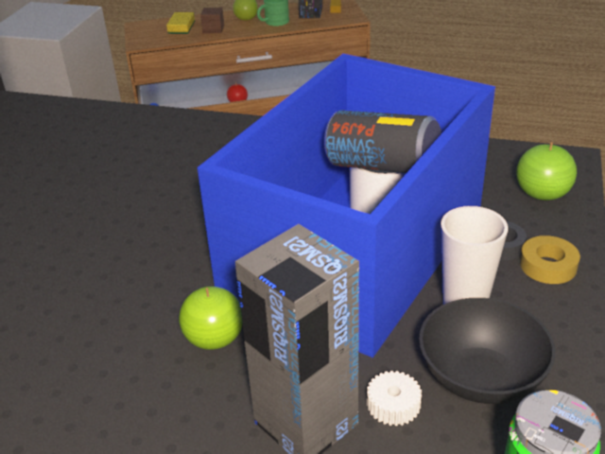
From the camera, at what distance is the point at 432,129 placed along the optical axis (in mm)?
844

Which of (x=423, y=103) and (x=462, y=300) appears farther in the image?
(x=423, y=103)

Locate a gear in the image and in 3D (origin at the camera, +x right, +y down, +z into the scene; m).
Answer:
[393, 398], at (0.085, 0.160, 0.713)

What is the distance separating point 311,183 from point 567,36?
303.4 centimetres

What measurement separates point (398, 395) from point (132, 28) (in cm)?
206.0

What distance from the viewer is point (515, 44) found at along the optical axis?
11.658 ft

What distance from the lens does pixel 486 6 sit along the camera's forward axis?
394.2 cm

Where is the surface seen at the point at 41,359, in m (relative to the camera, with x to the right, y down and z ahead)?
(-0.273, 0.139, 0.797)

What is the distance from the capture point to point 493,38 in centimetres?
362.2

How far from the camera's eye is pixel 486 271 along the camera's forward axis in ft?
2.522

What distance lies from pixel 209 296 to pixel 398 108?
1.160 feet

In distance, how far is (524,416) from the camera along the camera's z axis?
0.590m

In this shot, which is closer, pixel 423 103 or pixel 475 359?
pixel 475 359

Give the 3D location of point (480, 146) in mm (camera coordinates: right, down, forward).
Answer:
(210, -95, 898)

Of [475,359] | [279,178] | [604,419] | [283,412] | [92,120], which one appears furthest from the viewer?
[92,120]

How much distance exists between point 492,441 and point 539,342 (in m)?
0.112

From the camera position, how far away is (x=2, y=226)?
98.8cm

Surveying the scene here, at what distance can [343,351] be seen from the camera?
63.7cm
